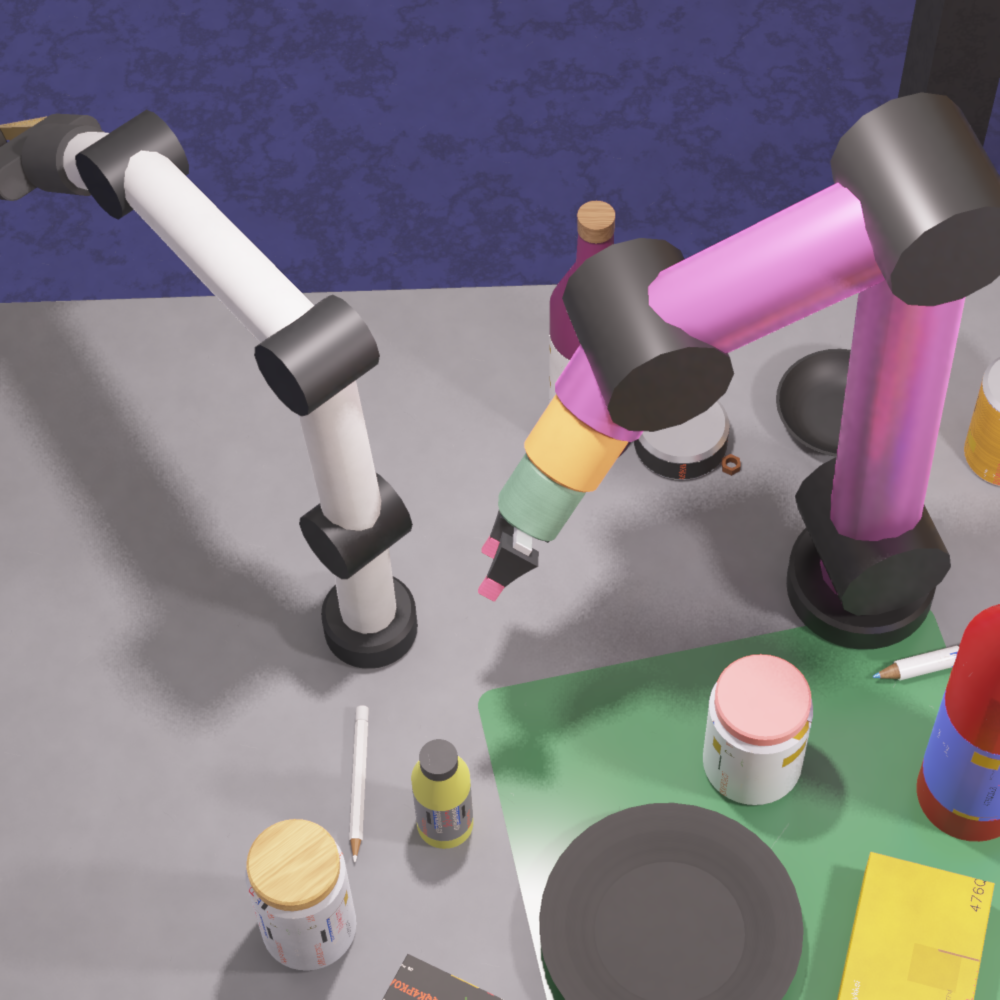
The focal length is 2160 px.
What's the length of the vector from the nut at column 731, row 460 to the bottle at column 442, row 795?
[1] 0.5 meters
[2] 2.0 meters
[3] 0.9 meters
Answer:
1
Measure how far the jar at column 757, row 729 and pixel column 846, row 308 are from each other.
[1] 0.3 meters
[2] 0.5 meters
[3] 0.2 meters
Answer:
2
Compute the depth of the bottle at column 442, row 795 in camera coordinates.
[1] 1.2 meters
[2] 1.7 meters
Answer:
2
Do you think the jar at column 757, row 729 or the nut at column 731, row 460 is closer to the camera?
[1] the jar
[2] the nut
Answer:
1
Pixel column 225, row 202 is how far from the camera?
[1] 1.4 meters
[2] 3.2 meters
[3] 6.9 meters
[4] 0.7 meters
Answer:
2
